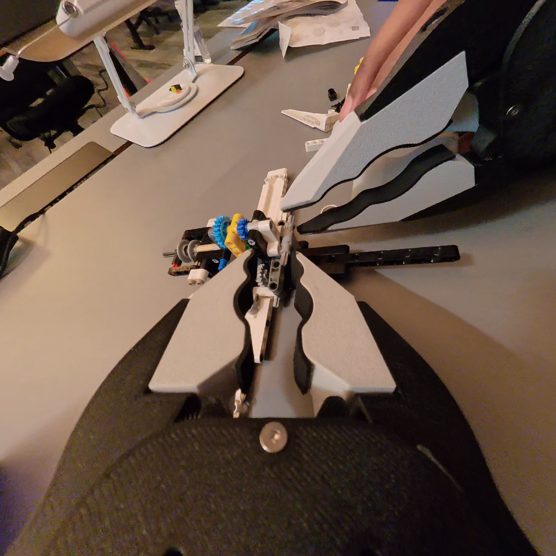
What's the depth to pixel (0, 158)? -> 101.2 in
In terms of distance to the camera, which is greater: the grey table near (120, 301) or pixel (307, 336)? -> The grey table near (120, 301)
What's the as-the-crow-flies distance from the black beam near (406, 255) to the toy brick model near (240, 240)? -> 4.3 in
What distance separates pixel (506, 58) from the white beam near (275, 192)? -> 6.7 in
